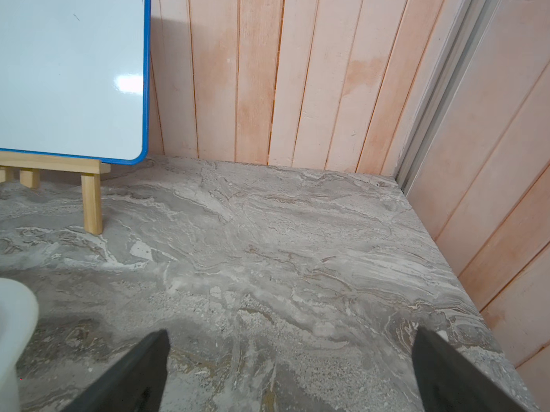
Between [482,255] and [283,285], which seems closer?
[283,285]

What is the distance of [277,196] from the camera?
450 mm

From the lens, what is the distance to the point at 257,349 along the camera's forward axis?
10.27 inches

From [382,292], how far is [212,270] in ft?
0.686

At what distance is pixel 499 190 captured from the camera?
34.1 cm

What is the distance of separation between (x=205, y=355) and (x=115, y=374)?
20.1 centimetres

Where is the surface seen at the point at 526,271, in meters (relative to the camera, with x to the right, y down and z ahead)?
(0.306, 0.074, 0.297)

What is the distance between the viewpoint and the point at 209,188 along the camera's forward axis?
1.472 feet

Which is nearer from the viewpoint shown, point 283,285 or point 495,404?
point 495,404

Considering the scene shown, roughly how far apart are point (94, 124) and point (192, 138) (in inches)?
7.41

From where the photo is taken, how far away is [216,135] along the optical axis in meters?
0.495

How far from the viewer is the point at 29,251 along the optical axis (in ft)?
1.078

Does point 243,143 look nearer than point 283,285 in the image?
No

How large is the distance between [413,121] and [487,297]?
0.291 meters

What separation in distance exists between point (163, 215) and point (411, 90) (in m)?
0.442

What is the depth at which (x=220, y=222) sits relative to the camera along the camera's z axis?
0.390m

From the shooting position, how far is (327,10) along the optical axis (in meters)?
0.381

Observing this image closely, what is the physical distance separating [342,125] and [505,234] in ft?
0.963

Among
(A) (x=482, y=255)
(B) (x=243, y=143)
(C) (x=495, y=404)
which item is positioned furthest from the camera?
(B) (x=243, y=143)

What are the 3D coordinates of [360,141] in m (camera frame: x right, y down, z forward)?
(0.165, -0.115, 0.489)

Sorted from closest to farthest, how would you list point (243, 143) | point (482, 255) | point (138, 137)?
point (138, 137), point (482, 255), point (243, 143)

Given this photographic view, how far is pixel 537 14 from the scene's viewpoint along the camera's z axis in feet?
0.987

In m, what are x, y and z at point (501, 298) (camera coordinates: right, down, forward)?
(0.295, 0.112, 0.321)
